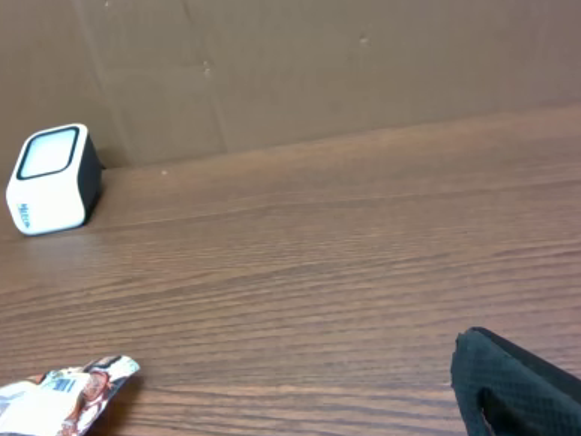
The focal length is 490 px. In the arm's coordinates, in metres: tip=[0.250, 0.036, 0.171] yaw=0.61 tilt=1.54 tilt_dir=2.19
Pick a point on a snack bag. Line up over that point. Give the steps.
Snack bag: at (39, 411)
Going straight down, the gripper lands: below the picture
Gap right in the picture ≈ -0.123 m
Gap up in the picture ≈ 0.092 m
Picture right, in the arm's axes = (cos(yaw), sin(yaw)) = (cos(0.61), sin(0.61)) = (0.820, 0.573)
Picture up, in the arm's axes = (-sin(yaw), cos(yaw)) = (-0.573, 0.820)
Move = gap right × picture right + gap up × picture up = -0.123 × (0.820, 0.573) + 0.092 × (-0.573, 0.820) = (-0.154, 0.005) m
Goal = tip + move = (0.250, 0.036) + (-0.154, 0.005) = (0.096, 0.041) m
Distance to move = √((-0.154)² + 0.005²) = 0.154 m
Lined up before the move (within 0.02 m)? 0.154 ≥ 0.02, so no
